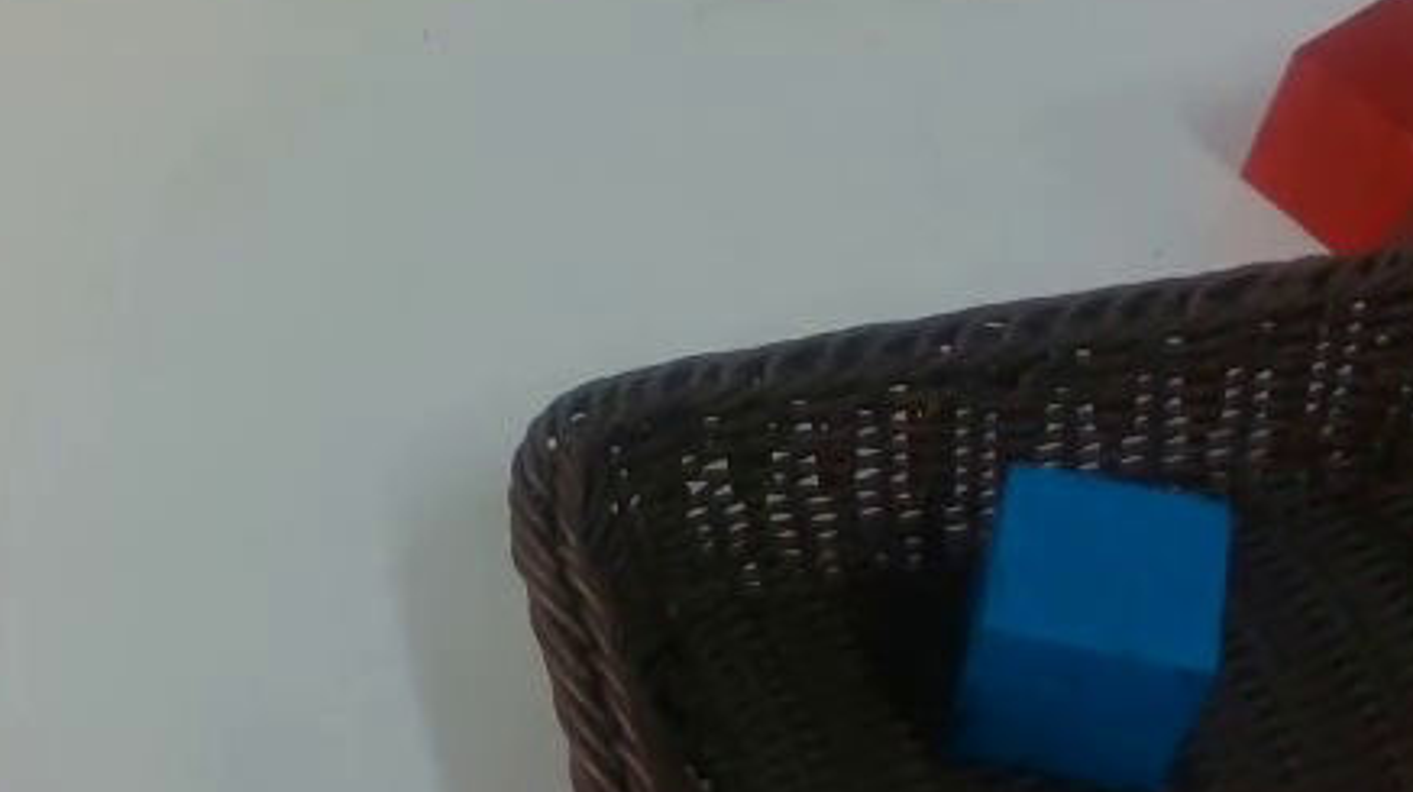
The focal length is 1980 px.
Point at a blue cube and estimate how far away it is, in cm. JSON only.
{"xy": [1094, 631], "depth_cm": 42.4}
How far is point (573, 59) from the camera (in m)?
0.610
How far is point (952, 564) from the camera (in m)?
0.498
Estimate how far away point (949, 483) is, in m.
0.485
